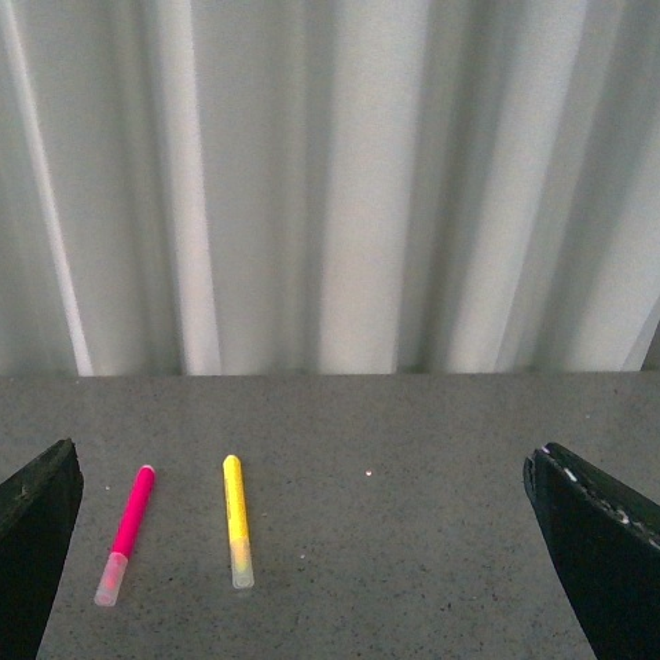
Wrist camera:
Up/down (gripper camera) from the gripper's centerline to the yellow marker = down
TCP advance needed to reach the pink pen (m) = 0.189
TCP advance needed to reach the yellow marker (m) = 0.244
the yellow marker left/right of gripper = left
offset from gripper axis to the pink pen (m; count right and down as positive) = [-0.111, +0.287]
